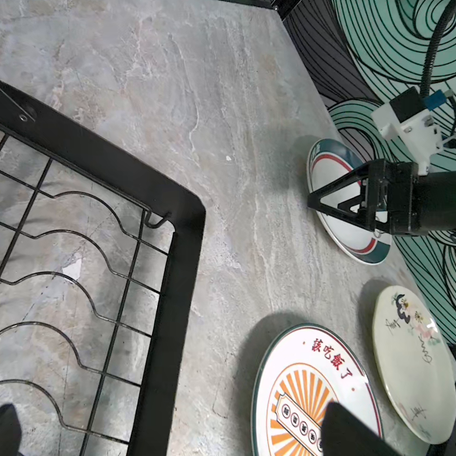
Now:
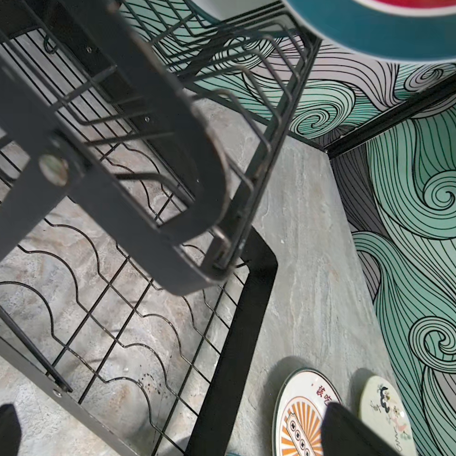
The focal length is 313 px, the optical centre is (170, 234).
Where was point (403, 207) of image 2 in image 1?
[389, 51]
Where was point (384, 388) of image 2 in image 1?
[399, 296]
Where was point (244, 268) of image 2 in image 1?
[165, 227]
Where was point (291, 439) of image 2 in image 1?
[287, 429]
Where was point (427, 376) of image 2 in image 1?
[449, 257]
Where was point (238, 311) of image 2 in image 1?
[164, 300]
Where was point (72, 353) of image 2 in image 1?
out of view
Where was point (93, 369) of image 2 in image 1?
out of view
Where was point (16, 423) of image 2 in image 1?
on the gripper
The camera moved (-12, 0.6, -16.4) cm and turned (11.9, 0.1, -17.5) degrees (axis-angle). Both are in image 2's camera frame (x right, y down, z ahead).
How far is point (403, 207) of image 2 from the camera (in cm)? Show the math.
In image 1: (389, 51)
Lens distortion: small, but non-square pixels can throw off triangulation
Depth by eye ≈ 74.8 cm
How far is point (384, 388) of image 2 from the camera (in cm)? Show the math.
In image 1: (399, 296)
Lens distortion: small, but non-square pixels can throw off triangulation
Depth by eye ≈ 61.2 cm
